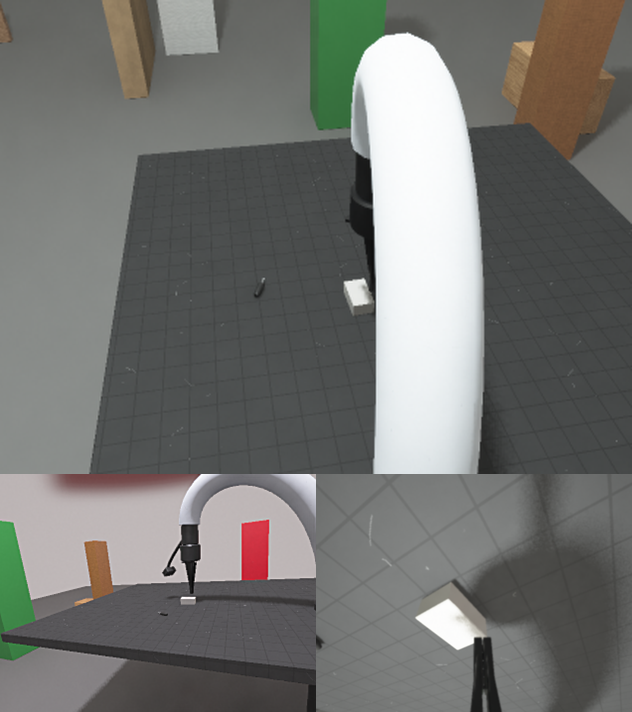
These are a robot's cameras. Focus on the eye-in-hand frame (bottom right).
I want to know how far the block at pixel (451, 617) is from the camera. Round it.

0.12 m

i need the depth for point (413, 528)
Round it.

0.10 m

Tell me how far it is between the block at pixel (451, 617) and point (355, 689). Round it.

0.25 m

